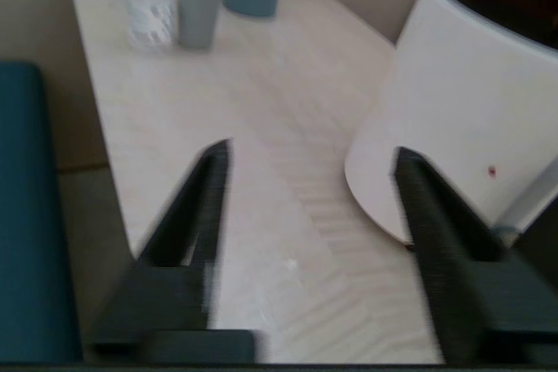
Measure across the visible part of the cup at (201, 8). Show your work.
Actual size: about 6.9 cm
Edge pixels: (178, 8), (219, 8)
Size in the image = 219 - 178 = 41 px
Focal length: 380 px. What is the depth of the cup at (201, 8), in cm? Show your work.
Distance = focal length * actual size / size in the image = 380 * 6.9 / 41 = 64.0 cm
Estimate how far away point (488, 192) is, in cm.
34.0
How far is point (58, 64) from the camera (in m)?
1.193
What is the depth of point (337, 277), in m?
0.382
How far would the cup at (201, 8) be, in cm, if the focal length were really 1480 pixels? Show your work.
Distance = focal length * actual size / size in the image = 1480 * 6.9 / 41 = 249.1 cm
